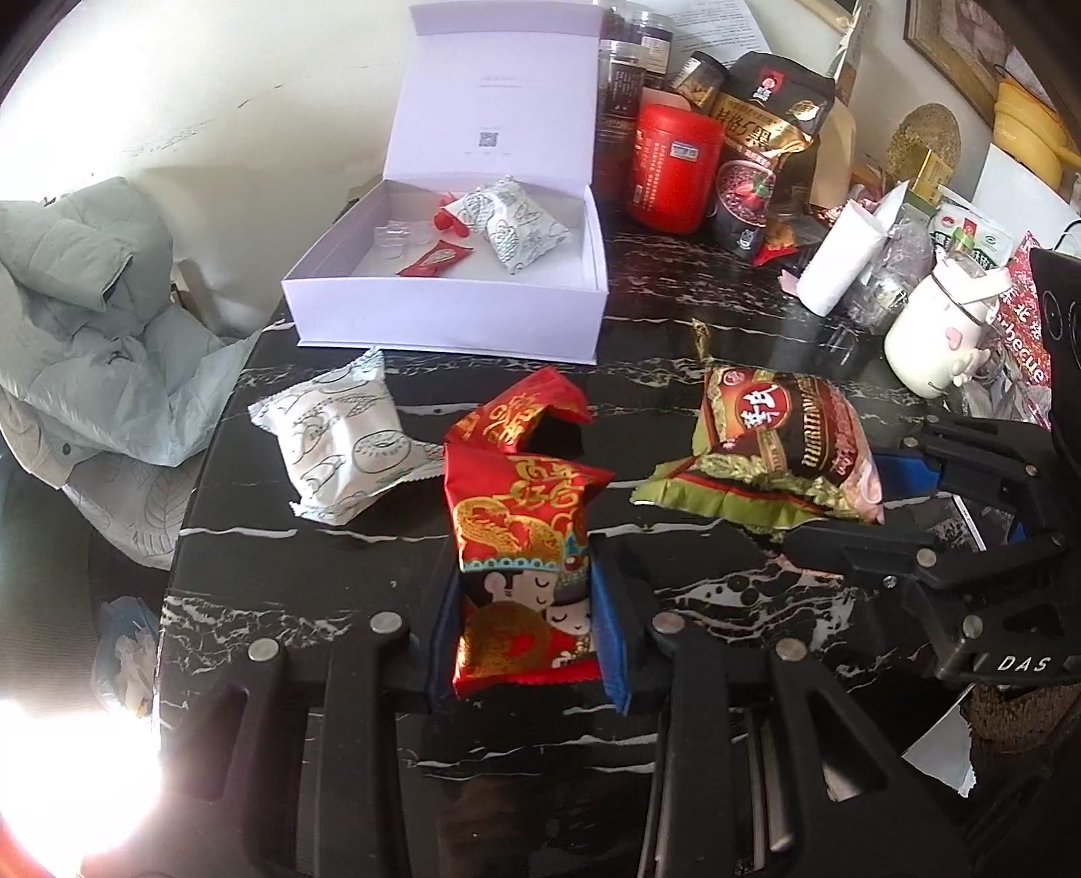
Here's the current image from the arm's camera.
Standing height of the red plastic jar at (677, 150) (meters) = 0.145
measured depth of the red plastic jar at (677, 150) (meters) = 0.354
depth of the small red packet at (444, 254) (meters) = 0.350
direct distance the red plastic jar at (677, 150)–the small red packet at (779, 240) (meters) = 0.165
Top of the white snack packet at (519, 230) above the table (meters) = 0.063
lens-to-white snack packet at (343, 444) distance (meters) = 0.184
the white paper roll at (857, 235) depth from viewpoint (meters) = 0.286
